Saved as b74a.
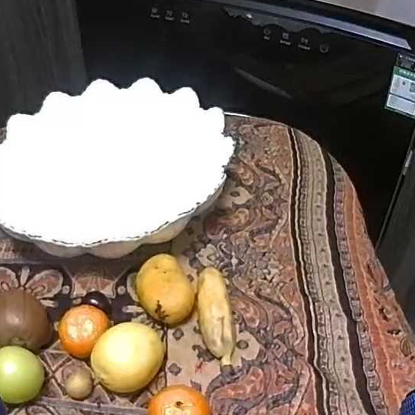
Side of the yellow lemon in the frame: left.
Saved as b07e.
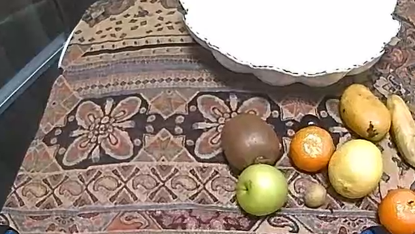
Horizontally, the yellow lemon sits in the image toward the right.
